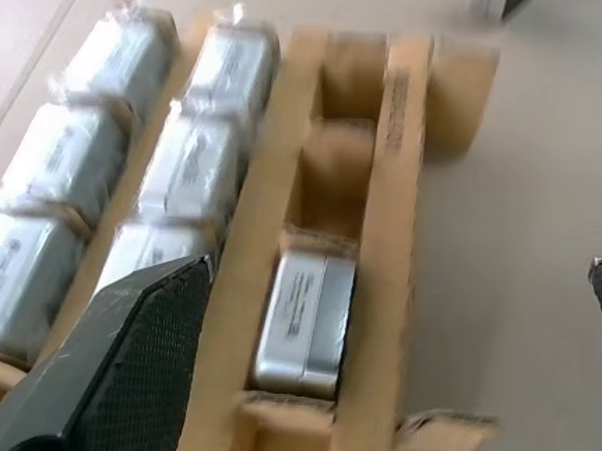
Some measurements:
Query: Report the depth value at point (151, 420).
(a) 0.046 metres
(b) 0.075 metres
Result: b
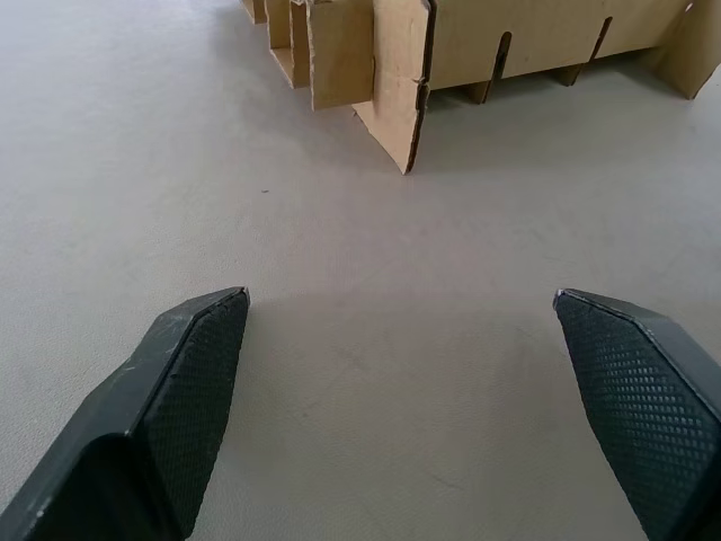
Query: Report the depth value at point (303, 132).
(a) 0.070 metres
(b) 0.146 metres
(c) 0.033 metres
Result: b
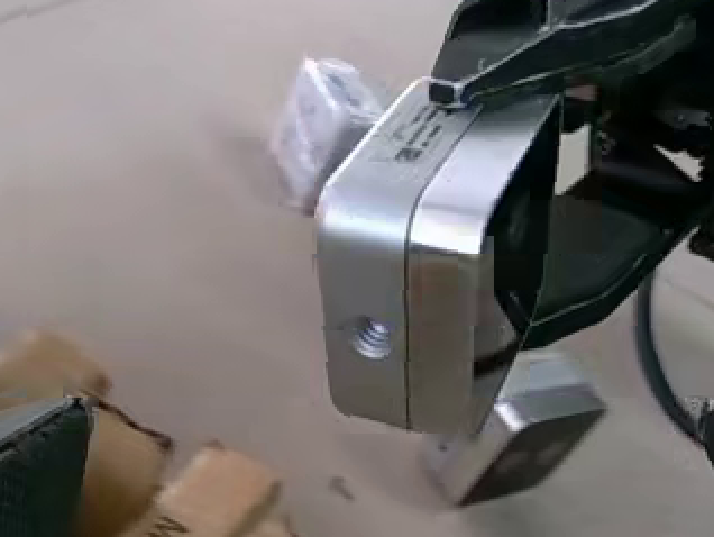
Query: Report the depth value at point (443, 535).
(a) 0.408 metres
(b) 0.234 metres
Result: b
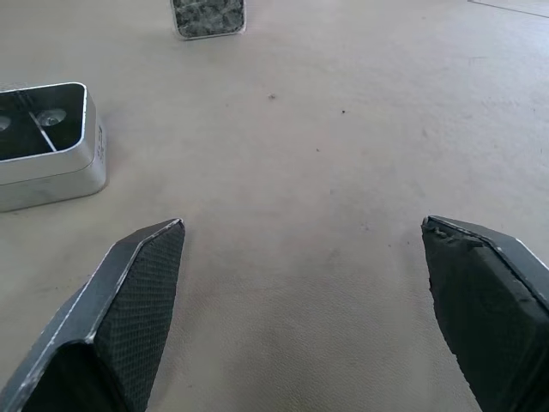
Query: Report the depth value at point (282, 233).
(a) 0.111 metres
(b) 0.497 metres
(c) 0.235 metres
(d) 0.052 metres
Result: a
